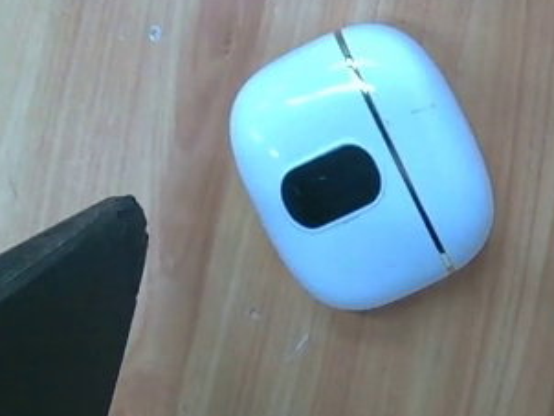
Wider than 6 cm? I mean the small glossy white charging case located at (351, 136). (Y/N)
N.
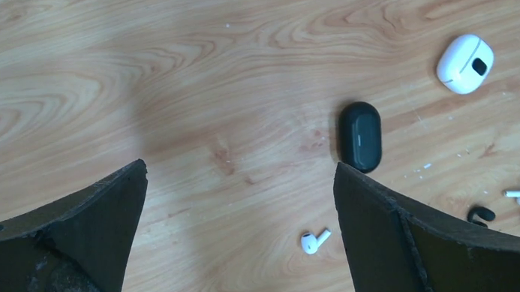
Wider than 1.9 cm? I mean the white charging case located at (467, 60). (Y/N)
Y.
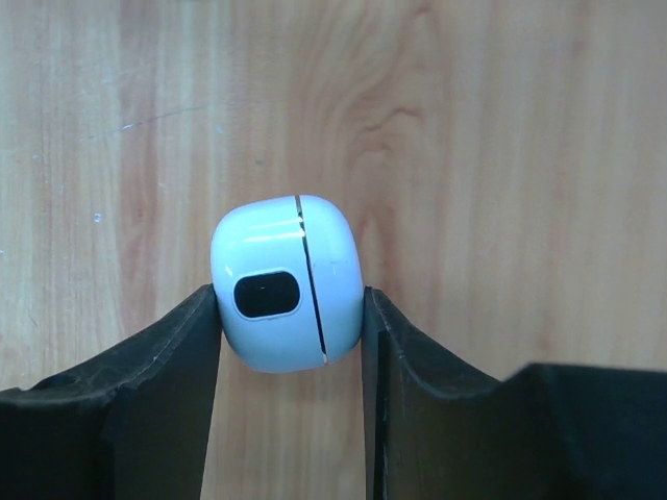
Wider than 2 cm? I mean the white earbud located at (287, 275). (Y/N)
Y.
